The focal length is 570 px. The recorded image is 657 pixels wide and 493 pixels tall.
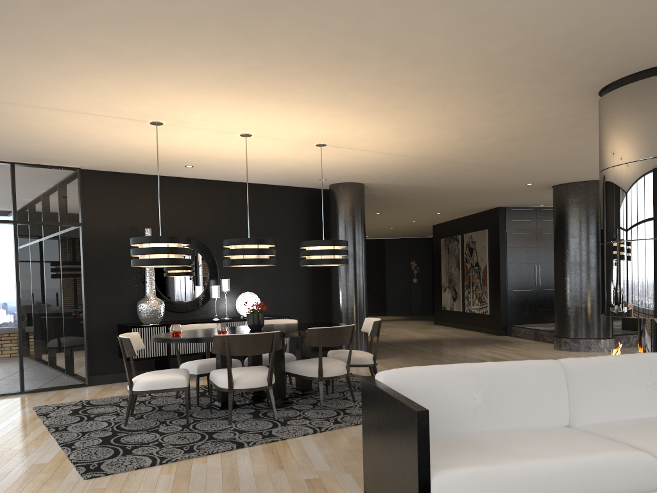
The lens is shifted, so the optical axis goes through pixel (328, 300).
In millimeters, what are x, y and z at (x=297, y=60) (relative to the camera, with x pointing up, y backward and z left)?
(1629, -3835, 211)

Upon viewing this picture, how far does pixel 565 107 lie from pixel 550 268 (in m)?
7.66

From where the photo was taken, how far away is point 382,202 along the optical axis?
10.9 meters

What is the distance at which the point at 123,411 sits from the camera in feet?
18.2

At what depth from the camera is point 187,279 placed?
7848 mm

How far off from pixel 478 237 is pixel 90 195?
8.55 metres

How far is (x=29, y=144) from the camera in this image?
5.87 meters

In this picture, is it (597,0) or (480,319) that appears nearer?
(597,0)

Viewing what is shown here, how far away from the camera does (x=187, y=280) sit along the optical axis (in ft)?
25.7

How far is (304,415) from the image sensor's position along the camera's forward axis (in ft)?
17.0

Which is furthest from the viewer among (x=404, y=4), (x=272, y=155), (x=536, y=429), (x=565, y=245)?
(x=565, y=245)

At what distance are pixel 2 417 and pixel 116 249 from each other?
2602 millimetres

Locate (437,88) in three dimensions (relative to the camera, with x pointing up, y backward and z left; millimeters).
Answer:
(1679, -4490, -867)

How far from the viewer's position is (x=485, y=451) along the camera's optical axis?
2334 millimetres

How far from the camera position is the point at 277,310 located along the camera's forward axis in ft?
28.4

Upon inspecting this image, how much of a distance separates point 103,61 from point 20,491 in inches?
110

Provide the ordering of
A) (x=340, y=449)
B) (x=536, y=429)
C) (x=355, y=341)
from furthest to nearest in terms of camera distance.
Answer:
1. (x=355, y=341)
2. (x=340, y=449)
3. (x=536, y=429)

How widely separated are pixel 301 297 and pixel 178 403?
3414 mm

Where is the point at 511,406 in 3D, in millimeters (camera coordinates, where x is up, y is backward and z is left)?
(-513, -2763, -894)

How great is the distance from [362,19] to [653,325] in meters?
3.14

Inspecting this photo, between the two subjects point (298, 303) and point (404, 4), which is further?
point (298, 303)

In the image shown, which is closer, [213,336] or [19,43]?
[19,43]

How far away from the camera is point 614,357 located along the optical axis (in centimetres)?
296
